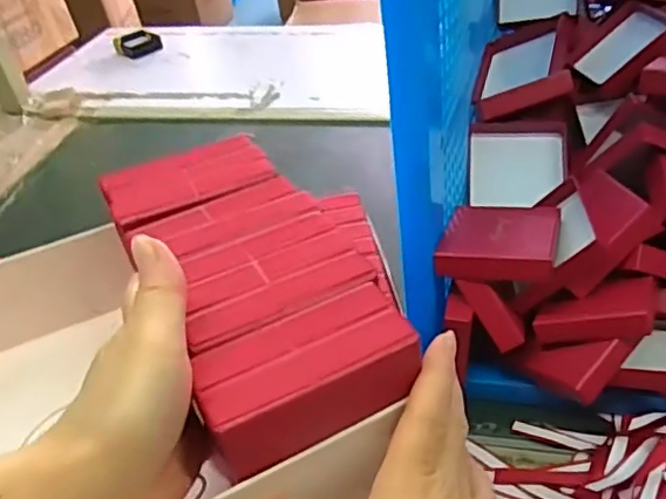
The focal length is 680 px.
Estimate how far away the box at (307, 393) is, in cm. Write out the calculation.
Edge pixels: (211, 439), (419, 347)
Real size ≈ 9.6 cm
Size in the image = √((419 - 211)² + (439 - 347)²) = 227 px
Depth = focal length · real size / size in the image = 680 · 9.6 / 227 = 28.8 cm
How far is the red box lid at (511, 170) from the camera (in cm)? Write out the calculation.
Edge pixels: (469, 165), (567, 165)
Real size ≈ 9.4 cm
Size in the image = 567 - 469 = 98 px
Depth = focal length · real size / size in the image = 680 · 9.4 / 98 = 65.2 cm
